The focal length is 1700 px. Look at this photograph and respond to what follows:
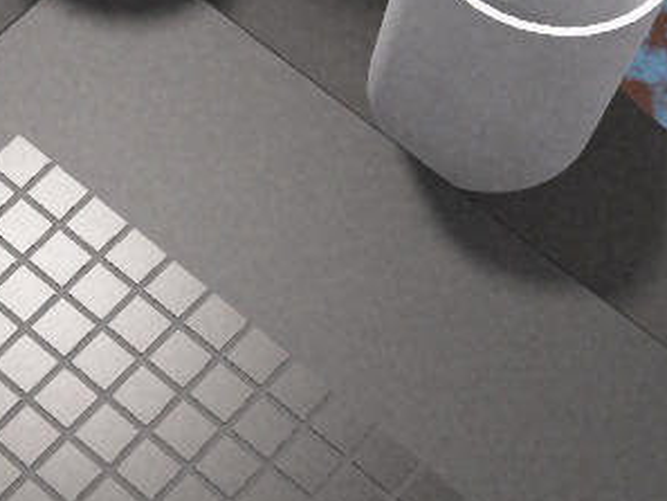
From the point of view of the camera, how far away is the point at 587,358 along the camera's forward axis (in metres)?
0.61

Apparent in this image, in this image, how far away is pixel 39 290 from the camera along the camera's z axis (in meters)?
0.59

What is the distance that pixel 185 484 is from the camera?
568 mm

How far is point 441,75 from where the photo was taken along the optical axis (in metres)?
0.60

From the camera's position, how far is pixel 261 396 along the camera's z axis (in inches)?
23.13

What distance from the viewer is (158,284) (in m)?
0.60

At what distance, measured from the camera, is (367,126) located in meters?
0.64

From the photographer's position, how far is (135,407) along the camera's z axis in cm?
57.7
